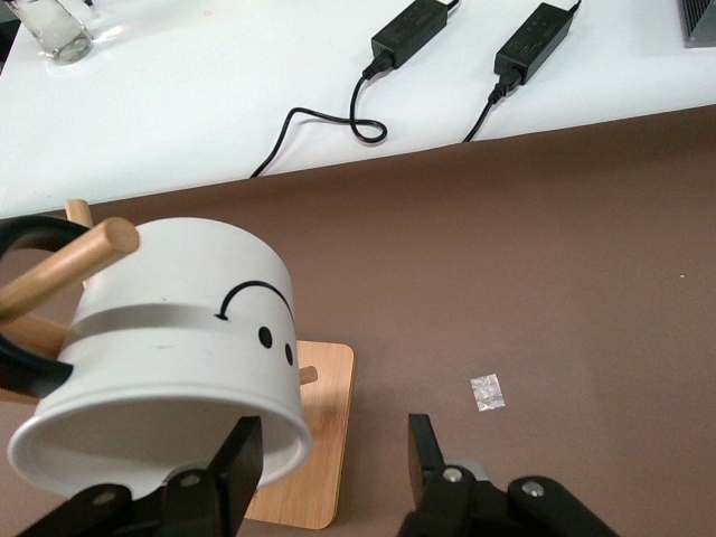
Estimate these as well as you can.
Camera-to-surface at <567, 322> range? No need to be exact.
Around 41 cm
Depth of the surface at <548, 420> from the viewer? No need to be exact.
Around 37 cm
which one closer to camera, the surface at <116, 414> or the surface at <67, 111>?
The surface at <116, 414>
